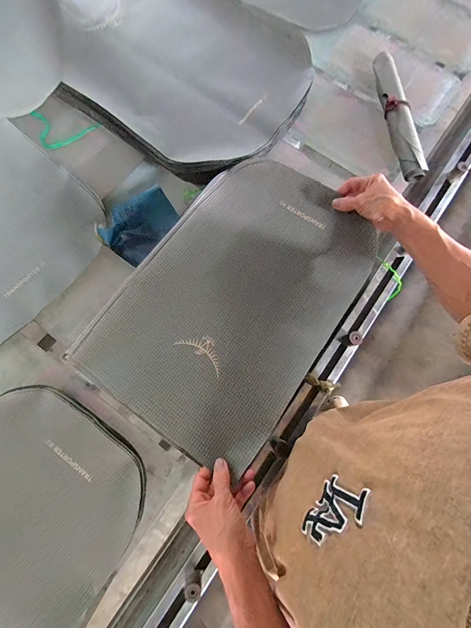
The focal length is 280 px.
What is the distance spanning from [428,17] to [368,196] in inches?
29.88

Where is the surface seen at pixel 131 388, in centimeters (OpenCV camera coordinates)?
(-16.3, 11.6, 44.4)

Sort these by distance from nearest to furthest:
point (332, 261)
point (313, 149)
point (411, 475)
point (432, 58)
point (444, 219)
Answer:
1. point (411, 475)
2. point (332, 261)
3. point (313, 149)
4. point (432, 58)
5. point (444, 219)

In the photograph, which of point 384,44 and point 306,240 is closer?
point 306,240

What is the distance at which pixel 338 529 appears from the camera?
0.245 meters

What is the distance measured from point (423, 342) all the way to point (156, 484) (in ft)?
4.001

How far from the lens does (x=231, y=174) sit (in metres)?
0.555

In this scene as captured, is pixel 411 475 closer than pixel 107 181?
Yes

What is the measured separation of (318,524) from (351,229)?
1.489 ft

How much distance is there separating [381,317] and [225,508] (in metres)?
1.189

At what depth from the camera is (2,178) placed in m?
0.595

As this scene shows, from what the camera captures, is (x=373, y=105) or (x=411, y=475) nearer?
(x=411, y=475)

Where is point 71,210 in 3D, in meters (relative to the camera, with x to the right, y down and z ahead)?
(-0.341, -0.214, 0.593)

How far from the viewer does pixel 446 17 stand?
0.773m

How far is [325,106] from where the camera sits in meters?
0.686

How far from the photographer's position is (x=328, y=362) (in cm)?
51.7

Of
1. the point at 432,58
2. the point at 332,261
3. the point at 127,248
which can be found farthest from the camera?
the point at 432,58

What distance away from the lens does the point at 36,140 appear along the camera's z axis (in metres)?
0.623

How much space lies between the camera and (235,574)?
0.316m

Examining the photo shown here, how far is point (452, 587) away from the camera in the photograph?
154 mm

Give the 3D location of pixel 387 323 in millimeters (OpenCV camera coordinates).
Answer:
(692, 43, 1295)

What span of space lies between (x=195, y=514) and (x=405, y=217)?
0.516m

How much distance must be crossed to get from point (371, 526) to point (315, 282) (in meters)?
0.380
